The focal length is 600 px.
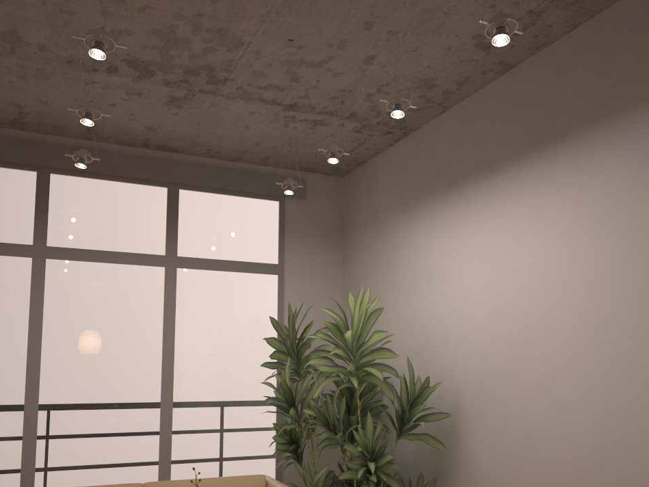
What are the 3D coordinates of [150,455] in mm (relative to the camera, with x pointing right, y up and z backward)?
(-1424, -1727, -4758)

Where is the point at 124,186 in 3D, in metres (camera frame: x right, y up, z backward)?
(-1.67, 0.47, -5.09)

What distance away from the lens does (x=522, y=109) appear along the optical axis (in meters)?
3.74

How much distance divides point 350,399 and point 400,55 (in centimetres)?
237

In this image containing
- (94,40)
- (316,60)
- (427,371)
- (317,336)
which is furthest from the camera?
(427,371)

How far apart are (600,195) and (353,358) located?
1.77 metres

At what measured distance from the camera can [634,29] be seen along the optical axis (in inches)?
121

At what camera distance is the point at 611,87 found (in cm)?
315

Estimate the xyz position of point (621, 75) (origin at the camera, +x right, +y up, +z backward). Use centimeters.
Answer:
(147, 82, -311)

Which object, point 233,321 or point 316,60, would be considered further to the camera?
point 233,321

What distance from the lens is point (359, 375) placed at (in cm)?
405

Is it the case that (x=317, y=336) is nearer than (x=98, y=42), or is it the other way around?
(x=98, y=42)

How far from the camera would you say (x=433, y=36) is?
3501mm

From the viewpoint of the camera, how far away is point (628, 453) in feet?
9.15

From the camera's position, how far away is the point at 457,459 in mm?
3921

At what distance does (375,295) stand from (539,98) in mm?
2169

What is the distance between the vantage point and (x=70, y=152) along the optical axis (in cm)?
492

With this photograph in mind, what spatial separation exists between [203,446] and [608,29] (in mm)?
4112

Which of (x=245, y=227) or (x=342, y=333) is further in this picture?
(x=245, y=227)

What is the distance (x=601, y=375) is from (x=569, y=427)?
1.14ft

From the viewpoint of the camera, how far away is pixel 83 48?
362 centimetres

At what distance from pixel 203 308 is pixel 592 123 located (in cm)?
333

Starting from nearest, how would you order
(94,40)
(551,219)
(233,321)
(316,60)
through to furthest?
(94,40)
(551,219)
(316,60)
(233,321)
